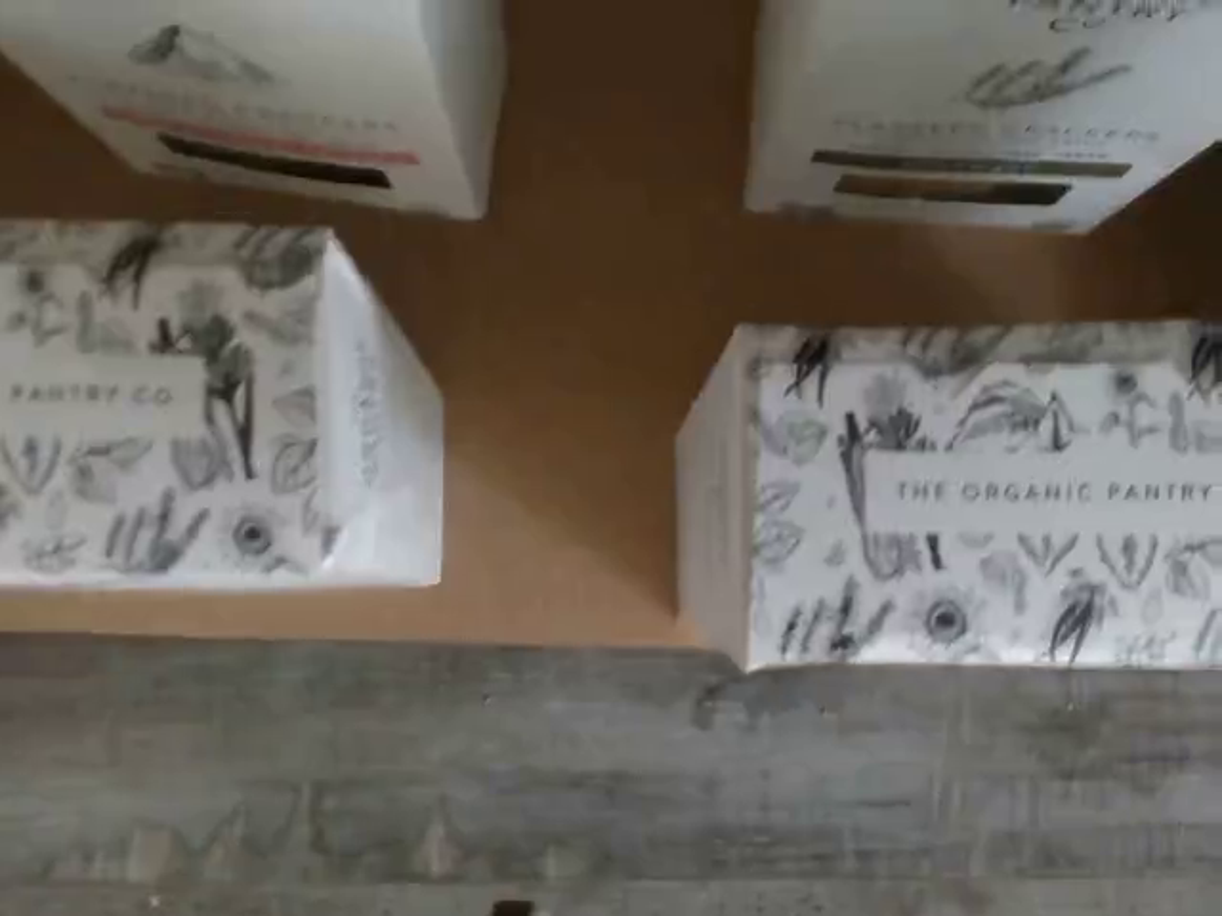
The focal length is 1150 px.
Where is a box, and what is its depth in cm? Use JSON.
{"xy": [222, 415], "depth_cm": 20.5}
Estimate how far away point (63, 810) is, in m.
0.441
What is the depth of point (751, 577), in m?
0.208
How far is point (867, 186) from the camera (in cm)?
36.8
